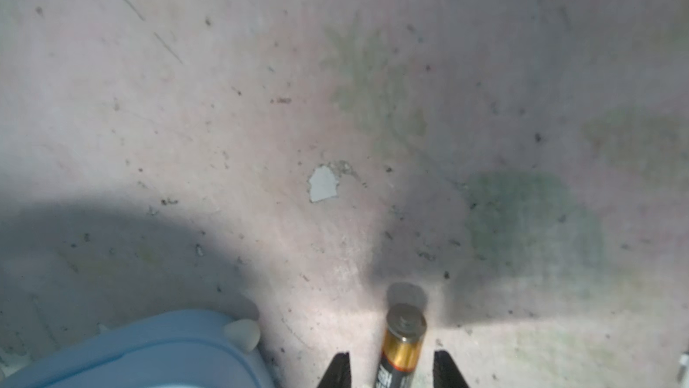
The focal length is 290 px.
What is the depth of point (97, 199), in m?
0.11
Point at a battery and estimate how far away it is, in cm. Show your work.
Location: (397, 378)
Edge pixels: (377, 365), (414, 372)
Apparent size = √((414 − 377)² + (372 − 365)²) = 38 px
Actual size ≈ 1.3 cm
Distance = focal length × actual size ÷ apparent size = 290 × 1.3 ÷ 38 = 9.9 cm
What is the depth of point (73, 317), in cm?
14.5
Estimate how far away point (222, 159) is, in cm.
9.6
